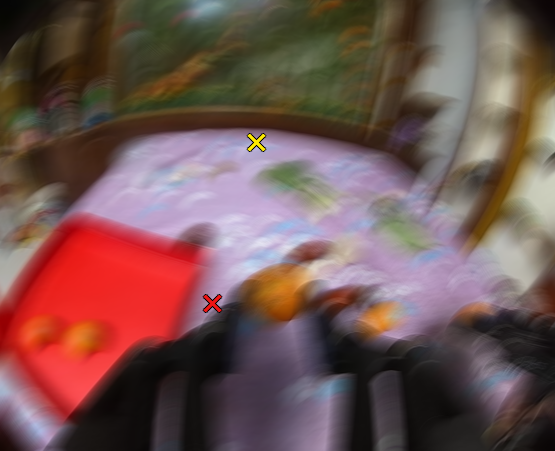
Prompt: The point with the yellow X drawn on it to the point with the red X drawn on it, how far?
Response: About 51.3 centimetres

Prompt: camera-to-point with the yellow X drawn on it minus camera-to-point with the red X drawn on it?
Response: About 38.2 centimetres

